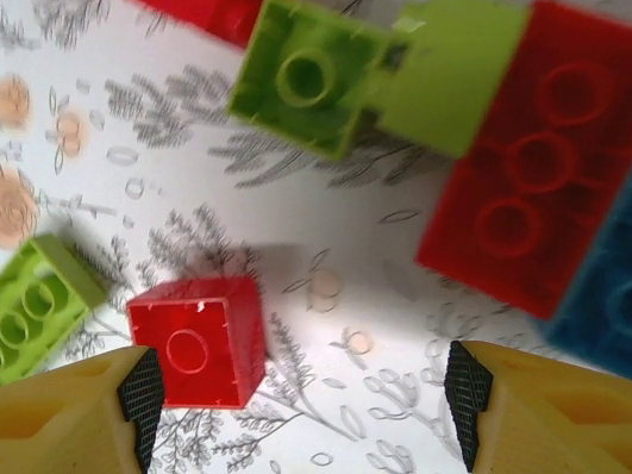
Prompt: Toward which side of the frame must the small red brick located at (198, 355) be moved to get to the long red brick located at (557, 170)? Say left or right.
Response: right

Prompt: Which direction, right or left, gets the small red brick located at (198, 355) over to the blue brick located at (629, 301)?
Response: right

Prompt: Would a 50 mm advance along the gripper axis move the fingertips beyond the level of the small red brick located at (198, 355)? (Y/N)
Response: Y

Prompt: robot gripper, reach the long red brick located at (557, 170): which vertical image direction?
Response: up

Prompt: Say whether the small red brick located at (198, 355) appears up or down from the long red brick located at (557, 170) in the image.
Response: down

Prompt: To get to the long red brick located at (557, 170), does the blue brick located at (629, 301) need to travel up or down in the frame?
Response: up

